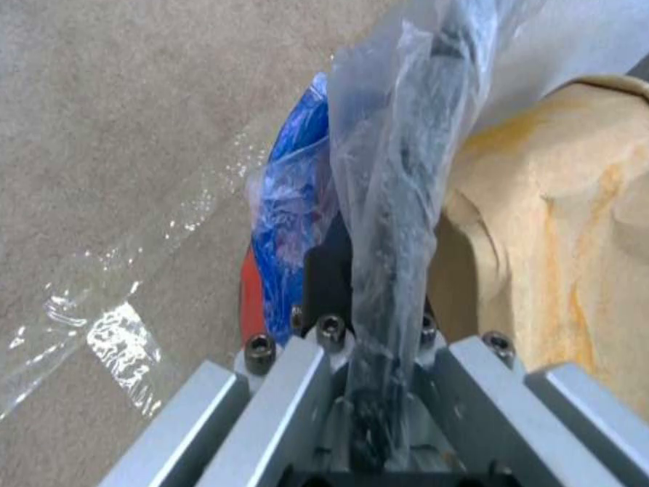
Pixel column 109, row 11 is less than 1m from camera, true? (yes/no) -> Yes.
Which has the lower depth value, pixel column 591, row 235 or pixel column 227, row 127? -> Pixel column 591, row 235.
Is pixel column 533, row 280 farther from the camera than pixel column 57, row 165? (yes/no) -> No.
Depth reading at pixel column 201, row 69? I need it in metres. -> 0.445m.
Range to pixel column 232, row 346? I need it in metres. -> 0.388m.
